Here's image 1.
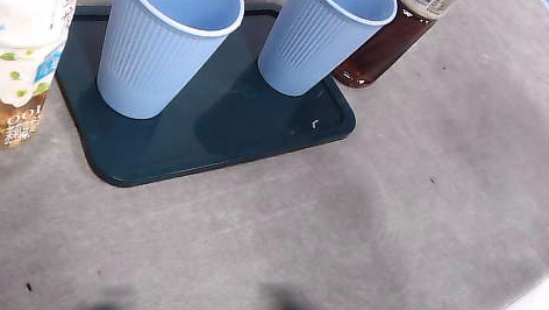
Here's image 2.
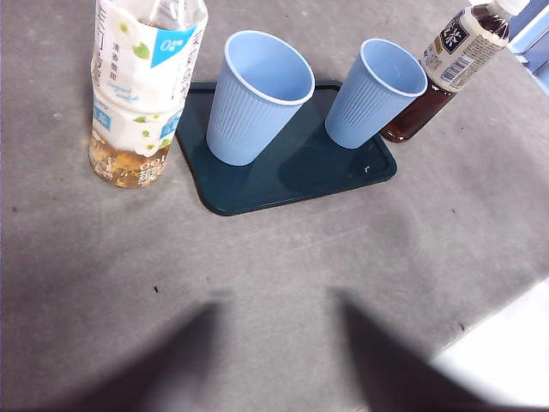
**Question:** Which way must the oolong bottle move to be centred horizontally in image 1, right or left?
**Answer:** Right

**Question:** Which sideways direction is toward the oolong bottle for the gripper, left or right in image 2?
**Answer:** Left

